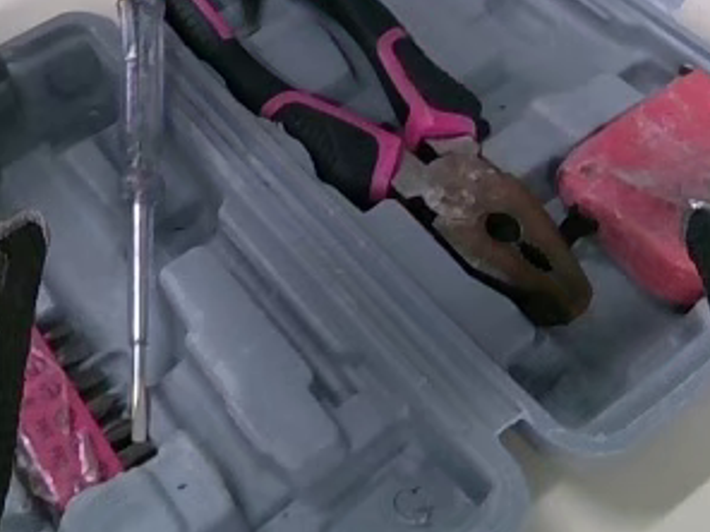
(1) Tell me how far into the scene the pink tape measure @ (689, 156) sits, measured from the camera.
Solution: 0.244 meters
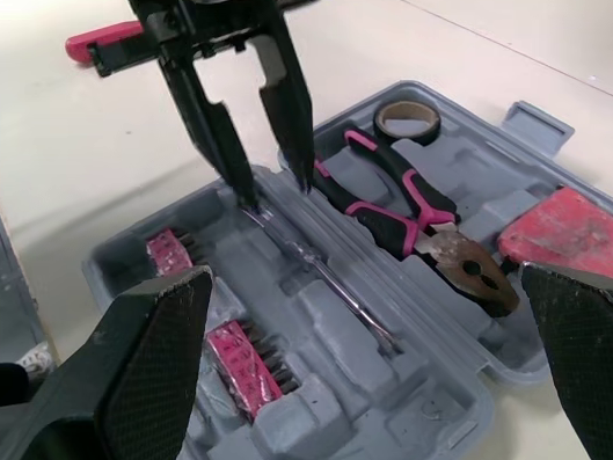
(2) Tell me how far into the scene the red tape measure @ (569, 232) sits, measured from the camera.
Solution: 0.221 meters
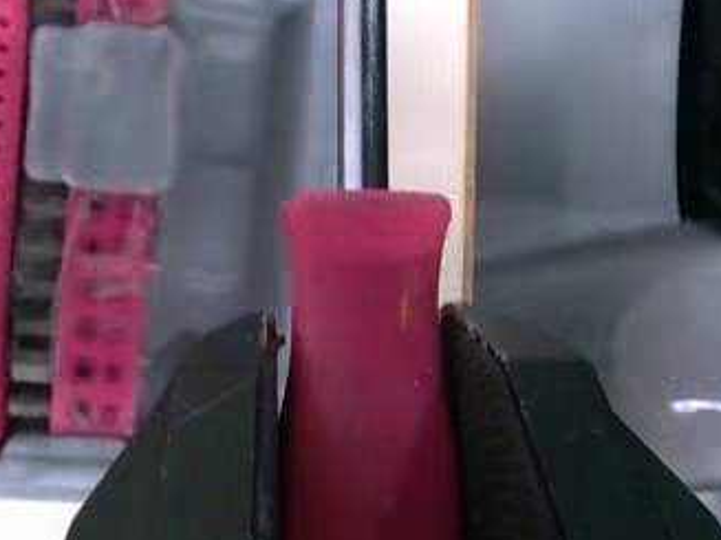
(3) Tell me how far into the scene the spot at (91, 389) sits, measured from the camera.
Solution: 0.155 meters
